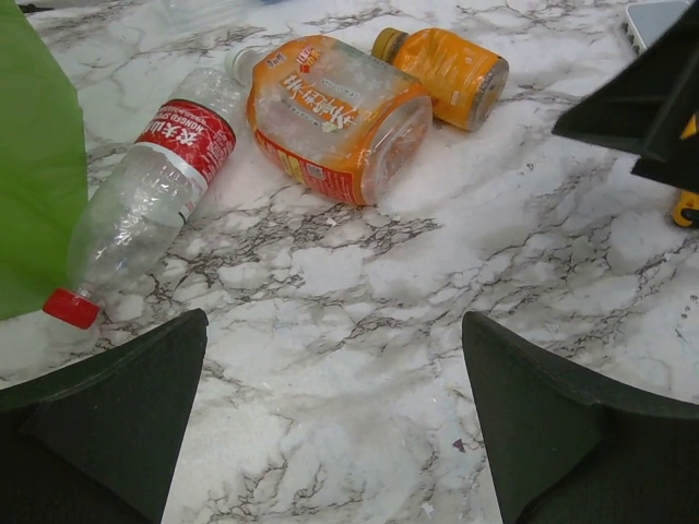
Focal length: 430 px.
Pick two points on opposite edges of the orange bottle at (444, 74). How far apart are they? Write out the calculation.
Physical size ~ 12.1 cm
Endpoints: (375, 40), (496, 100)
Size in pixels = sqrt((496 - 375)**2 + (100 - 40)**2) = 135 px
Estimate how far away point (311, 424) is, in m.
0.302
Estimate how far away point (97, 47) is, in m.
0.427
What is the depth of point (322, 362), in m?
0.317
